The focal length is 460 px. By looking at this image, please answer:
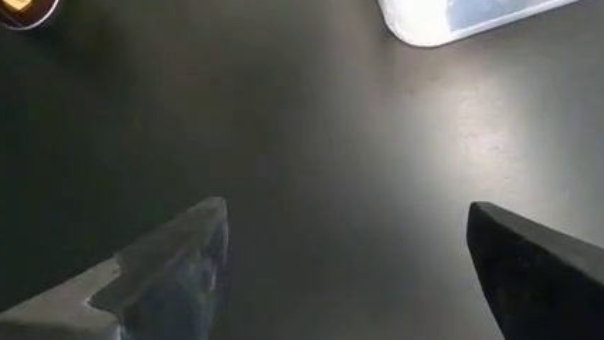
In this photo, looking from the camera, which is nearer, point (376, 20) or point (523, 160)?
point (523, 160)

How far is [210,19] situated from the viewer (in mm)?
282

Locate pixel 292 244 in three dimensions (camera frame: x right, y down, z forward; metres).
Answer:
(-0.005, 0.040, 0.254)

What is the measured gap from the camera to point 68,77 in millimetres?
296

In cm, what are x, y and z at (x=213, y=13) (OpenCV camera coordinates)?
(-5.5, -9.8, 28.2)

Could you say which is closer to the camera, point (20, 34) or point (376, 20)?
point (376, 20)

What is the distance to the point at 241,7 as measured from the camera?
27.9cm

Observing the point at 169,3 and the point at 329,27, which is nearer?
the point at 329,27

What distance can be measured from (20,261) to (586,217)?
1.045 feet

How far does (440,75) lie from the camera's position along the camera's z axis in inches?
9.89

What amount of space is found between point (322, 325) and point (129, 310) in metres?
0.194

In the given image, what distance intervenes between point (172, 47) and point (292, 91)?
84 millimetres

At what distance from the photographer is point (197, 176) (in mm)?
270

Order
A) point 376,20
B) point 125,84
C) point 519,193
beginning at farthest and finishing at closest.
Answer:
point 125,84
point 376,20
point 519,193

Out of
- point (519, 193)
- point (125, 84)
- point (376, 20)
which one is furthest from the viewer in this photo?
point (125, 84)

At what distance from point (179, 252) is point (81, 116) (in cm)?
24.5

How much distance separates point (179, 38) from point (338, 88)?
10.6 cm

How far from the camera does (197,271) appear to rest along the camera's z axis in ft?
0.299

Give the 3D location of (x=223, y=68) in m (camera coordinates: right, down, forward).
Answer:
(-0.047, -0.061, 0.276)

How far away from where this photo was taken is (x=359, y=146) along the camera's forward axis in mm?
254

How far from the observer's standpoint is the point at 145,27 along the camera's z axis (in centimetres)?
29.0

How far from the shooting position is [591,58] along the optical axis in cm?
23.7
